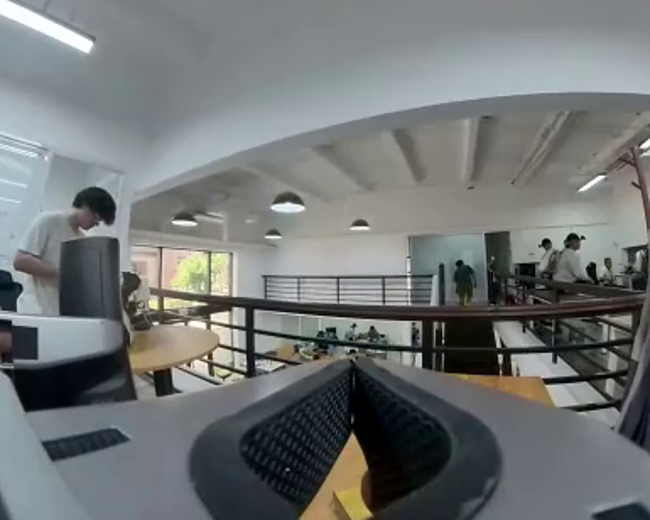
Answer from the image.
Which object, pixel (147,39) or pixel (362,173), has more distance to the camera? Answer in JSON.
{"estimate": "pixel (362,173)"}

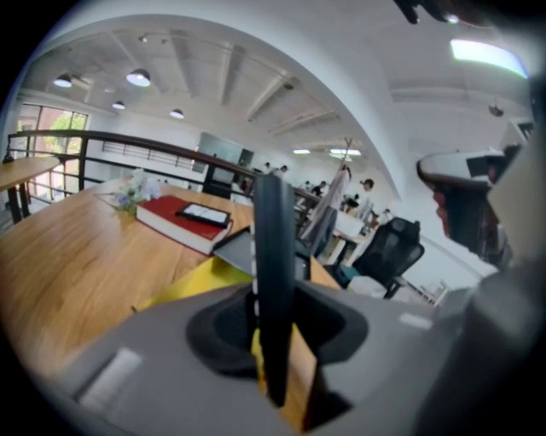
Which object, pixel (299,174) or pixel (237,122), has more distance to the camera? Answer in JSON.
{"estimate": "pixel (299,174)"}

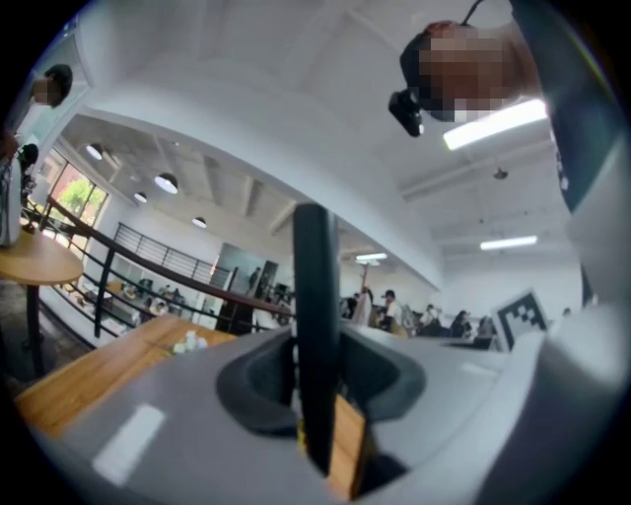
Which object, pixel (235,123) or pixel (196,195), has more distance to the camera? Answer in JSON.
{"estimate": "pixel (196,195)"}

